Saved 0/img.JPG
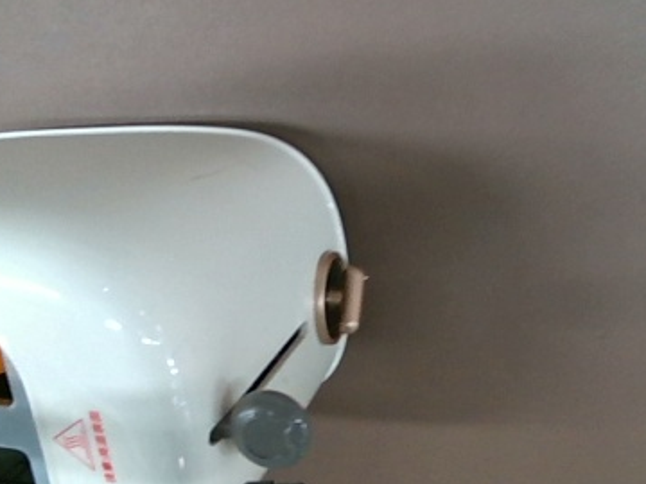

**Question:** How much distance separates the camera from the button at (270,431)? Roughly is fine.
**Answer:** The camera is separated from the button at (270,431) by 195 millimetres.

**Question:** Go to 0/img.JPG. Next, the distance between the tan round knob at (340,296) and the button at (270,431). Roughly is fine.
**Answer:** The real-world distance between the tan round knob at (340,296) and the button at (270,431) is approximately 99 millimetres.

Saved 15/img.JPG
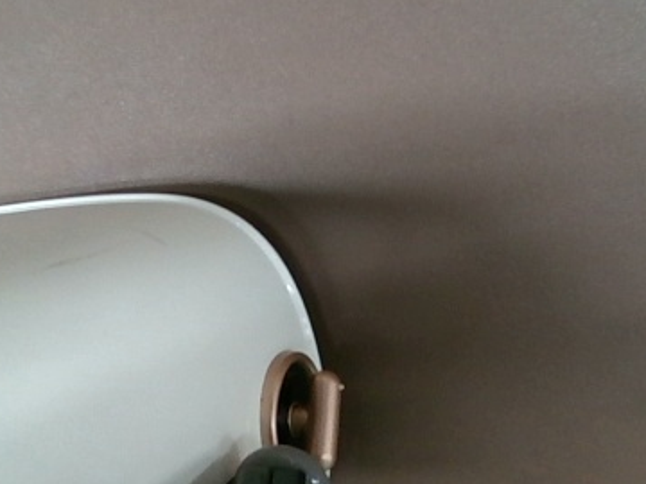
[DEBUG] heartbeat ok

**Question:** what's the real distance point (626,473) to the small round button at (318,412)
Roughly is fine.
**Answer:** A string stretched from point (626,473) to the small round button at (318,412) would measure 101 millimetres.

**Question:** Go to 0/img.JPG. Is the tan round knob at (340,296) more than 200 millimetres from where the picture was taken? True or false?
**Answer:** true

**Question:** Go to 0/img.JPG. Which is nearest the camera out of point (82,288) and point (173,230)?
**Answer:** In the comparison between point (82,288) and point (173,230), the closer to the camera is point (82,288).

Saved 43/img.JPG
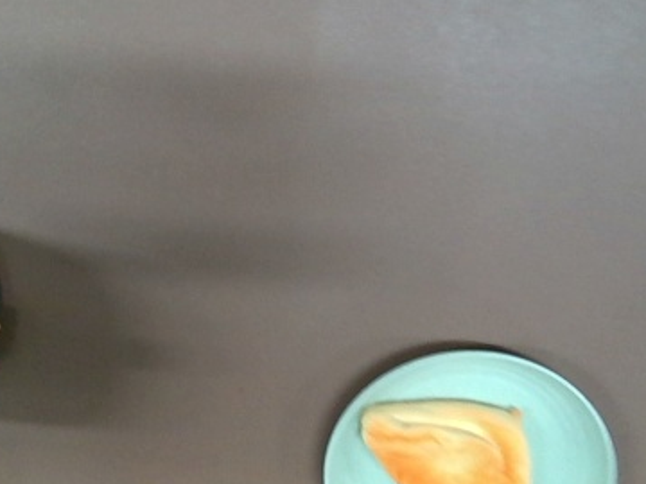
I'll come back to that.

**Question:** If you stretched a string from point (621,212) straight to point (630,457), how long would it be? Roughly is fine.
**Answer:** Measured in 3D, the distance from point (621,212) to point (630,457) is 181 millimetres.

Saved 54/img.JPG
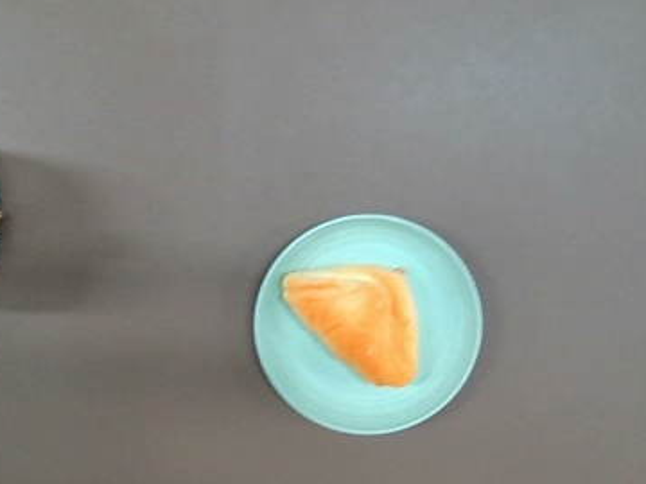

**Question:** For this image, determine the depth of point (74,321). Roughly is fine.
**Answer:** Point (74,321) has a depth from the camera of 639 millimetres.

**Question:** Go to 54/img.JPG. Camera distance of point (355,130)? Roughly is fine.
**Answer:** The scene depth at point (355,130) is 611 millimetres.

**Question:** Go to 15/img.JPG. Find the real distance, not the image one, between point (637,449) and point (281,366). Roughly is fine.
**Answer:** Measured point to point, point (637,449) and point (281,366) are 114 millimetres apart.

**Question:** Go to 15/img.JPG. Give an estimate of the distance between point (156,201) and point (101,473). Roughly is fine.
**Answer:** A straight line from point (156,201) to point (101,473) would be 108 millimetres long.

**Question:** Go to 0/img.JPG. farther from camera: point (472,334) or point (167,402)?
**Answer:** Of the two, point (472,334) and point (167,402), the farther is point (472,334).

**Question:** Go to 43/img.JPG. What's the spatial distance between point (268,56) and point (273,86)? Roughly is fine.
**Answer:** Point (268,56) and point (273,86) are 18 millimetres apart.

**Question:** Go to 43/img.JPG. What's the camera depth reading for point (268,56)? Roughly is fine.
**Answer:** The scene depth at point (268,56) is 431 millimetres.

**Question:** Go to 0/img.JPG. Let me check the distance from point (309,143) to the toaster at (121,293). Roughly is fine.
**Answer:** The distance of point (309,143) from the toaster at (121,293) is about 152 millimetres.

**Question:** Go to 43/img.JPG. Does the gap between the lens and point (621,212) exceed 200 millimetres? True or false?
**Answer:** true

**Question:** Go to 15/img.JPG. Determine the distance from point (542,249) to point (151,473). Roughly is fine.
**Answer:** Straight-line distance, point (542,249) to point (151,473): 129 millimetres.

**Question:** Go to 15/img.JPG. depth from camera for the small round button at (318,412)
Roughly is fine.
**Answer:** In camera coordinates, the small round button at (318,412) has a depth of 194 millimetres.

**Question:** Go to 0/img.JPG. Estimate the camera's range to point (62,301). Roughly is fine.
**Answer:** The distance from the camera to point (62,301) is 180 millimetres.

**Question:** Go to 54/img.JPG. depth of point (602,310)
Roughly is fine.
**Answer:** The distance from the camera to point (602,310) is 619 millimetres.

